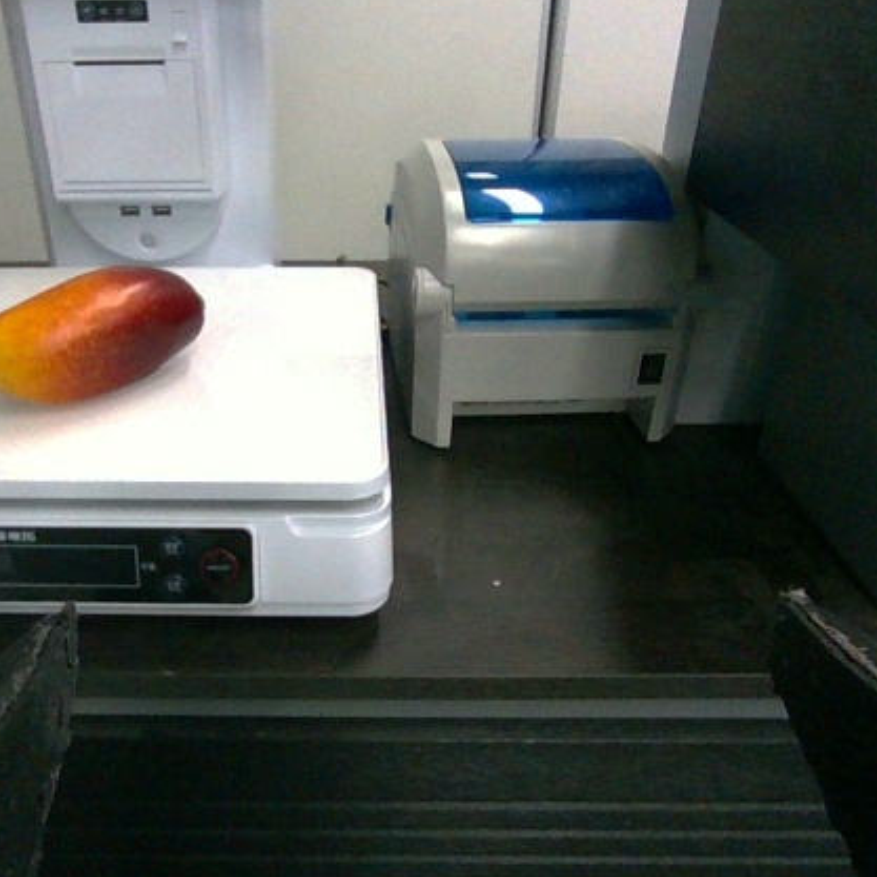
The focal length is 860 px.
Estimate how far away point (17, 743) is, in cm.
8.4
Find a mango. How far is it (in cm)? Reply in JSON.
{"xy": [85, 331], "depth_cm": 40.2}
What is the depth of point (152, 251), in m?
0.667
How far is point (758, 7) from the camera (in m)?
0.421
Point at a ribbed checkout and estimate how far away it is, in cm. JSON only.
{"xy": [425, 806], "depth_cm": 41.9}
